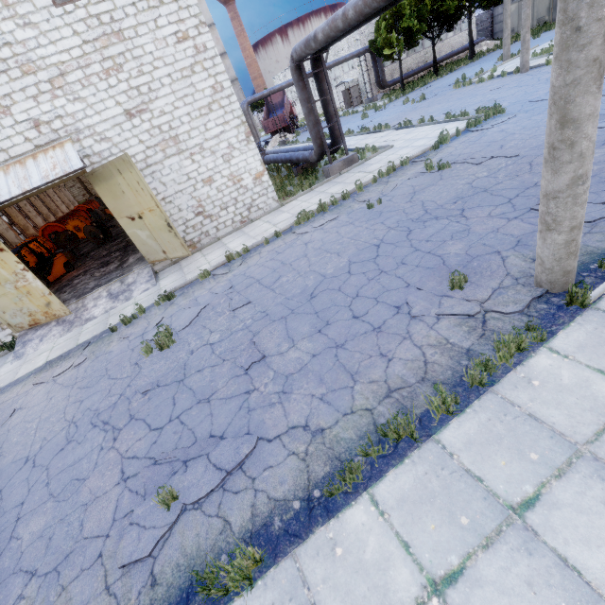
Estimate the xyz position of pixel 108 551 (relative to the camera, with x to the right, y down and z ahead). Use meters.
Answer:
(-2.54, 3.26, 3.96)

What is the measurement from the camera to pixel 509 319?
459 centimetres

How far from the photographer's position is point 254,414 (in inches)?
193

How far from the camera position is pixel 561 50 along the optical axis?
3182 millimetres

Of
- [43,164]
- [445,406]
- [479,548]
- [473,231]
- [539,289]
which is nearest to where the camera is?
[479,548]

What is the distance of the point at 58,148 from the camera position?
10.2m

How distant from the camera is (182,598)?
128 inches

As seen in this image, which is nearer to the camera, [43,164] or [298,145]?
[43,164]

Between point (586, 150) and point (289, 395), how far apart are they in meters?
5.04

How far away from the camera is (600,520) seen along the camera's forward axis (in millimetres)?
2607

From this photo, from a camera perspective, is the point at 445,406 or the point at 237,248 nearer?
the point at 445,406

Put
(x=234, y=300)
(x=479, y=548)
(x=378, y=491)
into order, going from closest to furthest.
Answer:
(x=479, y=548) → (x=378, y=491) → (x=234, y=300)

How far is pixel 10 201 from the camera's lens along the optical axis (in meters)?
10.4

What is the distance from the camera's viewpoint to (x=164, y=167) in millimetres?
12016

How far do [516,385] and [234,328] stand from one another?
5488 mm

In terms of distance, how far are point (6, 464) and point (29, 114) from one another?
1052cm

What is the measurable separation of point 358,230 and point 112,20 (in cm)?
1064

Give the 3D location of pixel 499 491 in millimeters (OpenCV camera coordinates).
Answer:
(1962, 1878, 3012)

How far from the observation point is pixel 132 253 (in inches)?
628

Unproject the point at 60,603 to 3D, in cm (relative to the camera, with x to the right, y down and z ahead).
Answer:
(-292, 364, 366)

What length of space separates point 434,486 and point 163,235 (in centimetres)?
1161

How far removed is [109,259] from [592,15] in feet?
63.7

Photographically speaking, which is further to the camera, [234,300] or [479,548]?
[234,300]
